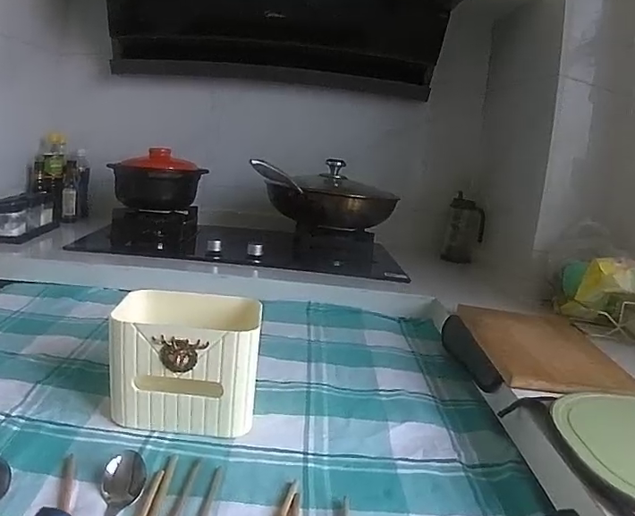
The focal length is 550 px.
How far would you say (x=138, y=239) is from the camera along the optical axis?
4.058 ft

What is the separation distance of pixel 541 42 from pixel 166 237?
1.00 meters

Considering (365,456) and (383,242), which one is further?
(383,242)

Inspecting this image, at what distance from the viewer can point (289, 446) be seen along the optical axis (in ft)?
1.86

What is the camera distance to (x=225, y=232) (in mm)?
1454

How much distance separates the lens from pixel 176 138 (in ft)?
5.06

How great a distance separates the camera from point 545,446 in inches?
20.34

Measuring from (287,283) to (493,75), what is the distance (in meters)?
0.92

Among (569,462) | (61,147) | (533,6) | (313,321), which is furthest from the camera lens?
(61,147)

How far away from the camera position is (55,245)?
1138mm

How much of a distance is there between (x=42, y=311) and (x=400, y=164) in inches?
42.09

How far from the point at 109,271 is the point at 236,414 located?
0.58m

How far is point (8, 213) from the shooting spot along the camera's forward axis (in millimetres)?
1112

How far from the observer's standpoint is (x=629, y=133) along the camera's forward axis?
105.5cm

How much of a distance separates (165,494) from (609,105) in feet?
3.79

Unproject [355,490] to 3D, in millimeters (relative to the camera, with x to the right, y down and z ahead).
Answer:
(38, 224, 500)

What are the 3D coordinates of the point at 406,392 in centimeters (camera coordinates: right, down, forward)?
(12.3, 18.3, 73.5)

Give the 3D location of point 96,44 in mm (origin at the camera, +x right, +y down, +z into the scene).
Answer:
(-649, -664, 1474)

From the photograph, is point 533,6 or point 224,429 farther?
point 533,6

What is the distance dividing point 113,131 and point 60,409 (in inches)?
44.94

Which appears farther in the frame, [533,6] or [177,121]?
[177,121]

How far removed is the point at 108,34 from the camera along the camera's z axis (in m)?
1.47

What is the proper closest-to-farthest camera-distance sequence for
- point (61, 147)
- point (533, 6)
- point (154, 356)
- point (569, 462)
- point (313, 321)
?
point (569, 462), point (154, 356), point (313, 321), point (533, 6), point (61, 147)
